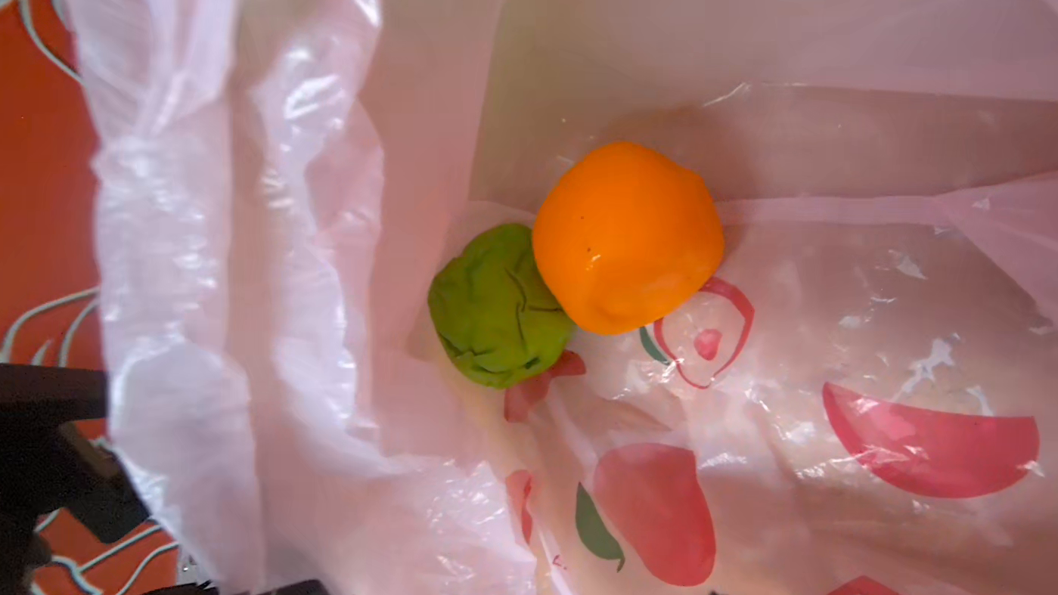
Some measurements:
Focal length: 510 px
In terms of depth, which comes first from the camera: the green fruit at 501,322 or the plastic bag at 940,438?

Looking at the green fruit at 501,322 and the plastic bag at 940,438, the camera sits closer to the plastic bag.

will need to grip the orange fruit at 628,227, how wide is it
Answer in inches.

The orange fruit at 628,227 is roughly 3 in across.

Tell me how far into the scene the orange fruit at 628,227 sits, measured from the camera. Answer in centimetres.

The orange fruit at 628,227 is at a depth of 18 cm.

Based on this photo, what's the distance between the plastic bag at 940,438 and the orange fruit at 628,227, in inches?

The distance from the plastic bag at 940,438 to the orange fruit at 628,227 is 5 in.

